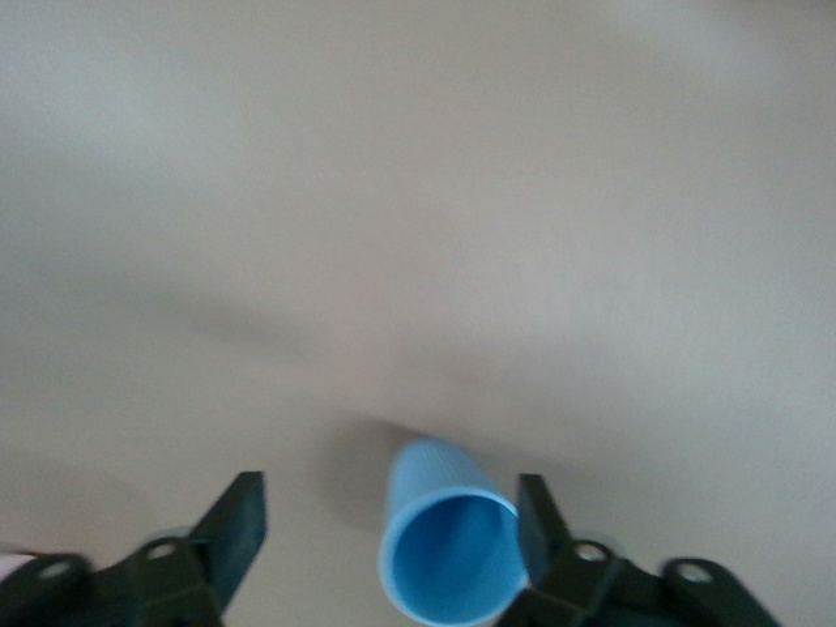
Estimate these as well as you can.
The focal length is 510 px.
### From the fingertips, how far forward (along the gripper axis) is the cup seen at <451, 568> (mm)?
135 millimeters

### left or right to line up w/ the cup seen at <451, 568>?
right

